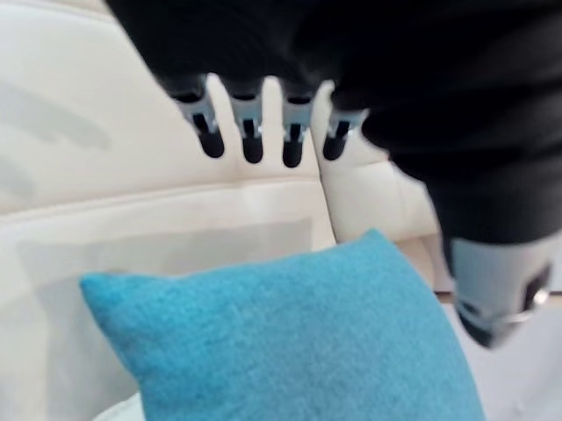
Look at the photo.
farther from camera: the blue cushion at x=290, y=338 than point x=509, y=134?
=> Yes
